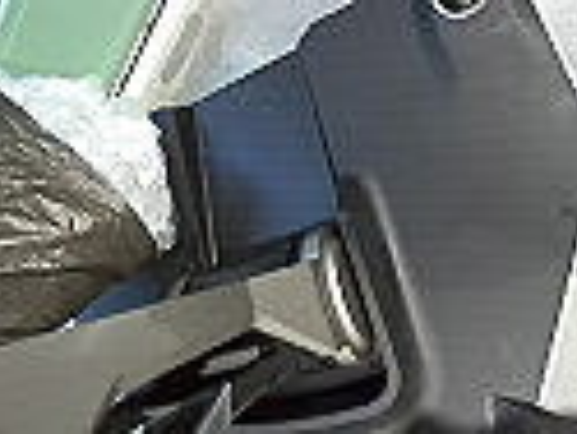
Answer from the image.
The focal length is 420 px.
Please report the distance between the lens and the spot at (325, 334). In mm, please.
313 mm
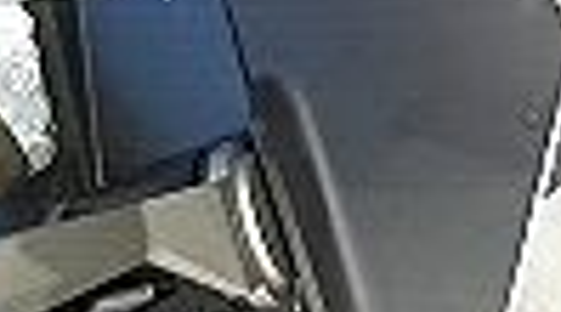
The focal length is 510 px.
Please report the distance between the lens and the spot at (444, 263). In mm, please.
365 mm
